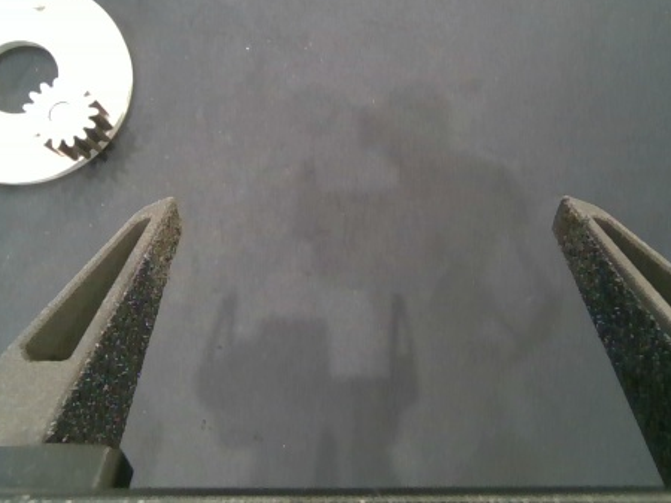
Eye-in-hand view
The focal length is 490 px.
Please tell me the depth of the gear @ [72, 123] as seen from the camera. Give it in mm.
289
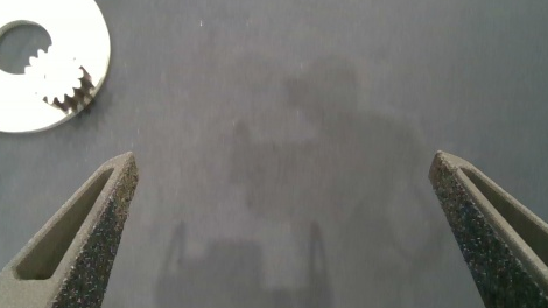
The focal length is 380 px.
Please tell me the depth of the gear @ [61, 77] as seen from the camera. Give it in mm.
286
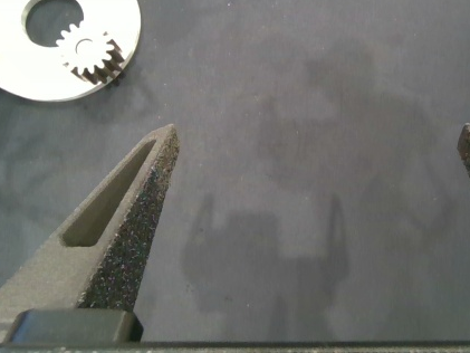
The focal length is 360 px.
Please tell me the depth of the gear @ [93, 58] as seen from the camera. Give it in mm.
282
